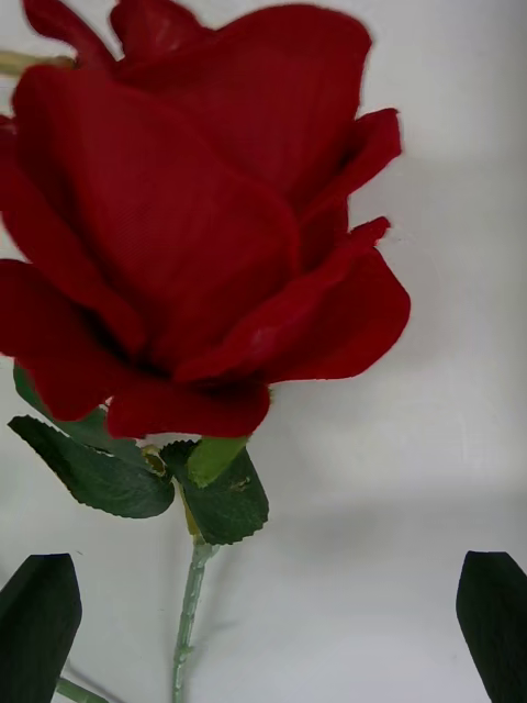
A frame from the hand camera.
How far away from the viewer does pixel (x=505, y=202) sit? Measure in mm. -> 105 millimeters
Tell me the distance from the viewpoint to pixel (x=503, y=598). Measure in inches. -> 3.0 inches
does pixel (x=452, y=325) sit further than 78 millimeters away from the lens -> yes
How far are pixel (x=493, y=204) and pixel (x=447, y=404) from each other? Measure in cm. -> 5.6 centimeters
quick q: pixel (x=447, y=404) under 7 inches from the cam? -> yes
